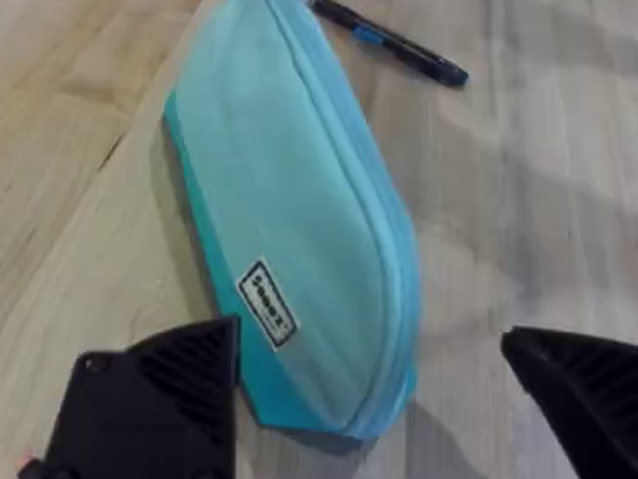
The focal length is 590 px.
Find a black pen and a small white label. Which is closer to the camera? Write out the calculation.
Black pen: at (409, 52), depth ~ 43.6 cm
Small white label: at (257, 287), depth ~ 23.3 cm
Compare the depths: 23.3 < 43.6
Closer: small white label
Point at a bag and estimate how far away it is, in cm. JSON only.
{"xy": [298, 209], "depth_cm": 21.5}
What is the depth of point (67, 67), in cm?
35.4
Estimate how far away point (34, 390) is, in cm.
23.8
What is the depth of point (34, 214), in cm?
28.7
